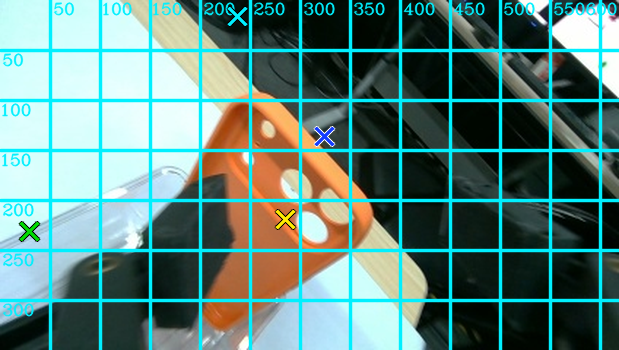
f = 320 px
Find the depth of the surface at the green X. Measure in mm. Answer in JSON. {"value_mm": 186}
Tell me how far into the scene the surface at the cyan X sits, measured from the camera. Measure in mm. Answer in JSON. {"value_mm": 1520}
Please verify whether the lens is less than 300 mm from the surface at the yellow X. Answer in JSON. {"value": true}
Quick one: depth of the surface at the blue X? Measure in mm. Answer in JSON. {"value_mm": 1526}
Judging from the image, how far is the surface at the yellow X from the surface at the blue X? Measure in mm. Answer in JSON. {"value_mm": 1399}
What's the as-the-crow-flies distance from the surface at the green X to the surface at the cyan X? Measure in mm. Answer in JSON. {"value_mm": 1562}
